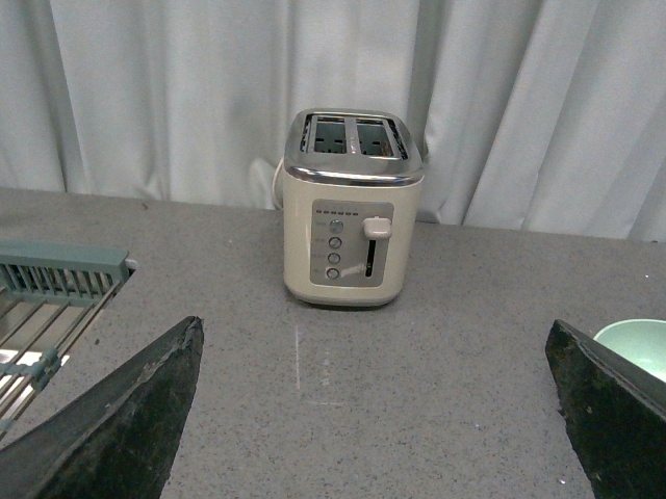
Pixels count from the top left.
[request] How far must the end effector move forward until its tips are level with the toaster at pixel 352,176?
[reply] 315 millimeters
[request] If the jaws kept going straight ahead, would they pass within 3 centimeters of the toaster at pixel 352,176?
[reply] no
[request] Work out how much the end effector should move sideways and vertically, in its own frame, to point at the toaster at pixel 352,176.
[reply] right by 9 millimeters, down by 70 millimeters
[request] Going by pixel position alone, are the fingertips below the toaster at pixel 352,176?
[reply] yes
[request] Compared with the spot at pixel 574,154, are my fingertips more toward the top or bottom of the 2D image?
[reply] bottom
